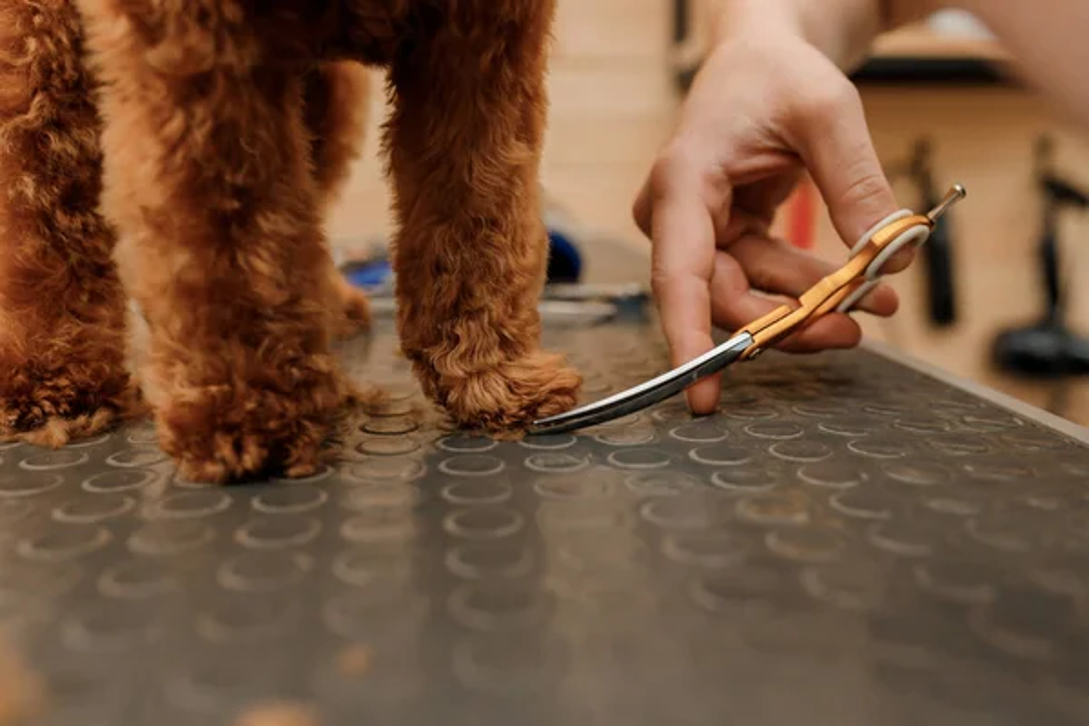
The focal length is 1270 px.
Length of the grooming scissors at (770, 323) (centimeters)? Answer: 18.6 centimeters.
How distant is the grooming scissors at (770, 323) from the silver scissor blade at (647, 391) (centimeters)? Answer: 5.8 centimeters.
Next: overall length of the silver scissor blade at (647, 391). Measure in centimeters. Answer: 8.5 centimeters.
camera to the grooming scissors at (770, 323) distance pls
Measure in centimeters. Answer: 47.0 centimeters.
